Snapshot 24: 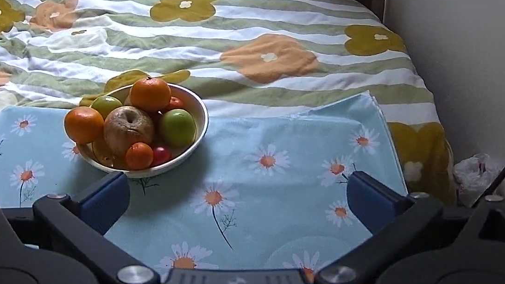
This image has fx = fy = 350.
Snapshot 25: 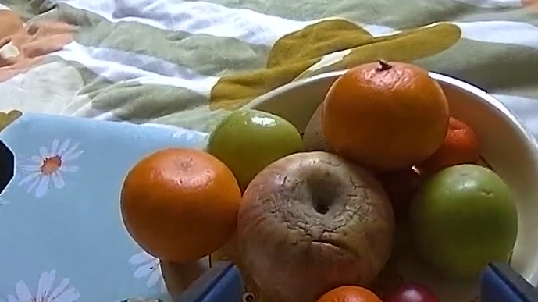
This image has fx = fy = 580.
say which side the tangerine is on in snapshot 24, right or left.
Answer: left
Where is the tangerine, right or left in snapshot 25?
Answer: right
